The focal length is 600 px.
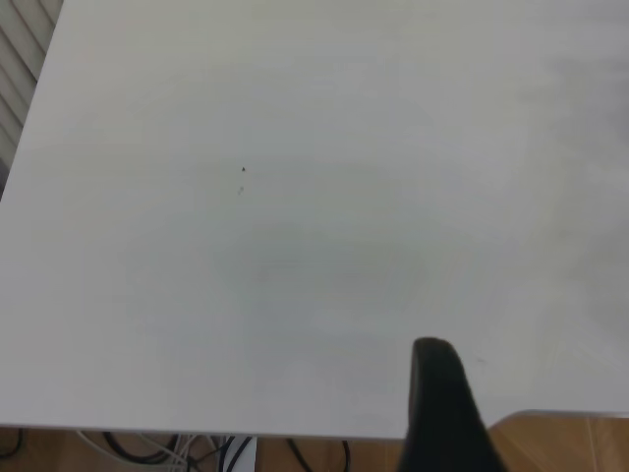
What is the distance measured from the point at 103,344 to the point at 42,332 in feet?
0.172

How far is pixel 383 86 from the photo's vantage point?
1.944 feet

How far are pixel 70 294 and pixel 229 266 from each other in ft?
0.440

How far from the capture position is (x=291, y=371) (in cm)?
47.5

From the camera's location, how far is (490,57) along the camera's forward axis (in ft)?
1.977

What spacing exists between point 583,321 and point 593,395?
5.9 cm

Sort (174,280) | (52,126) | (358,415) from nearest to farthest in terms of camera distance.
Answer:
(358,415) < (174,280) < (52,126)

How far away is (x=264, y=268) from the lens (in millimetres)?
513

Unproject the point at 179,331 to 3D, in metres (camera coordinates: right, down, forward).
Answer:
(-0.116, 0.072, 0.492)

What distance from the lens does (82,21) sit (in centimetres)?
64.1

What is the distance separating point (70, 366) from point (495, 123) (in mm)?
429

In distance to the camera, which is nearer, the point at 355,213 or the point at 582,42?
the point at 355,213

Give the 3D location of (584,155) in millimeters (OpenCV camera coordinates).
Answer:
(238, -79, 551)

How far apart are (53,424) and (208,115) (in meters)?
0.304

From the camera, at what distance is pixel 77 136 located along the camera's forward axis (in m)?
0.578

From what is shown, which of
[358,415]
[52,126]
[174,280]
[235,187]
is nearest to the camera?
[358,415]

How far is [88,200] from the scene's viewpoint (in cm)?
54.8

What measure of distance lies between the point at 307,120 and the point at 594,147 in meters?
0.265

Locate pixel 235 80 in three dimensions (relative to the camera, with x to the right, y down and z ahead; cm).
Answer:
(-8.5, -16.3, 60.1)

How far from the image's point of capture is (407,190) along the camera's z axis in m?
0.542

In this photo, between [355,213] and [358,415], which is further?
[355,213]

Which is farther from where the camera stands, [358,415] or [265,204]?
[265,204]

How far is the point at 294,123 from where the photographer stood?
577mm
